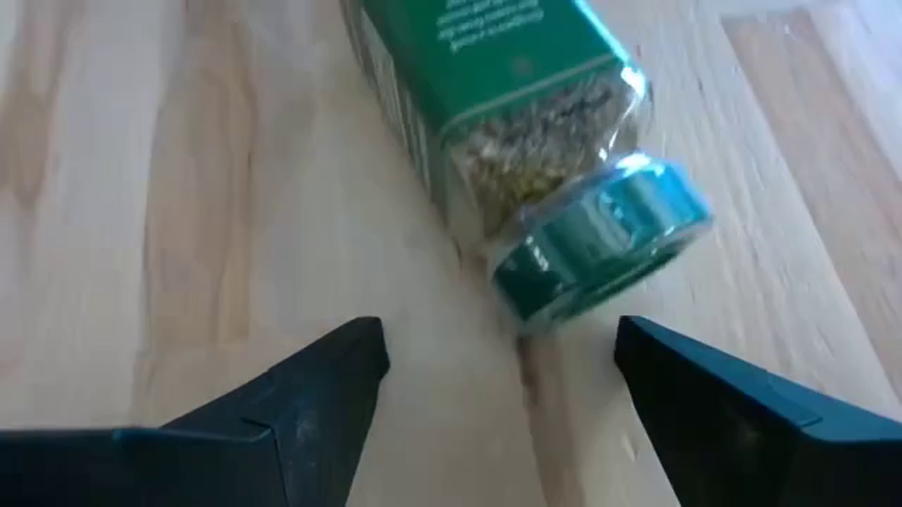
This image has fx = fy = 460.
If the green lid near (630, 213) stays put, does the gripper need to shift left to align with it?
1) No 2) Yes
1
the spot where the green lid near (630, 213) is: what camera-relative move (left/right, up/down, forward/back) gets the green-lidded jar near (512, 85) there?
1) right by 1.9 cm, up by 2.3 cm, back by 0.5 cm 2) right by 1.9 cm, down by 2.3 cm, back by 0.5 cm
2
